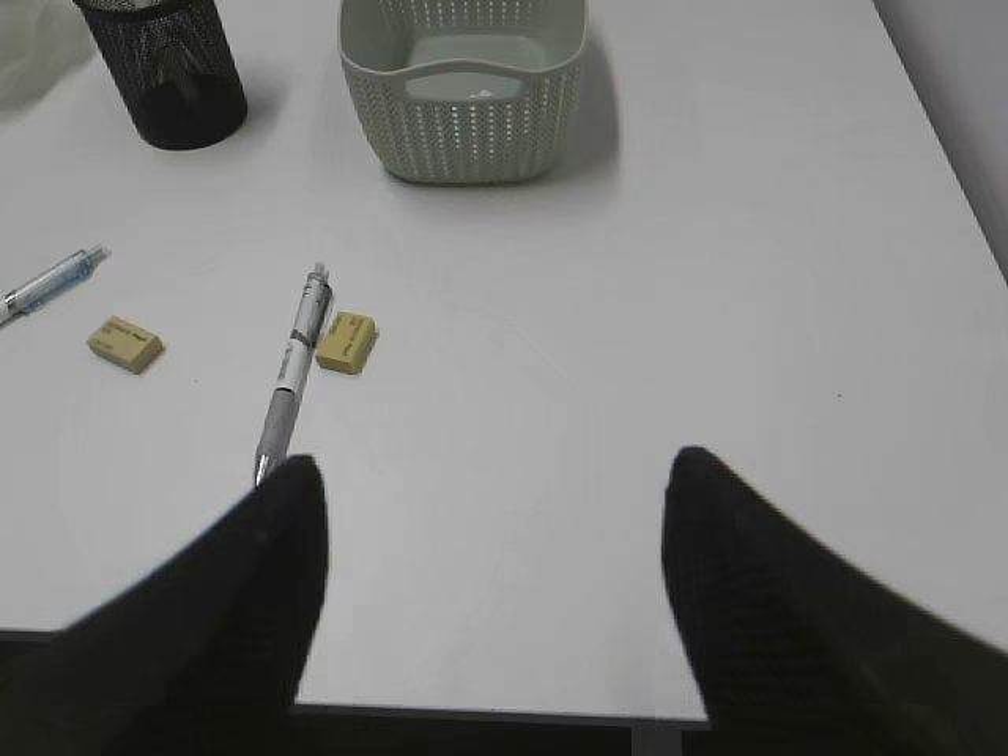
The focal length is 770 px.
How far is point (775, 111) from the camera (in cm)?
53.8
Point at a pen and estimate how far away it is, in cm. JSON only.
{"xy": [317, 298], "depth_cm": 43.1}
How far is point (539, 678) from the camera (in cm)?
31.4
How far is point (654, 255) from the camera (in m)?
0.458
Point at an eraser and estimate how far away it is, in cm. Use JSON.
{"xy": [120, 342], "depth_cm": 40.9}
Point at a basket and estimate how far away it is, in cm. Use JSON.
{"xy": [449, 101], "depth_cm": 43.4}
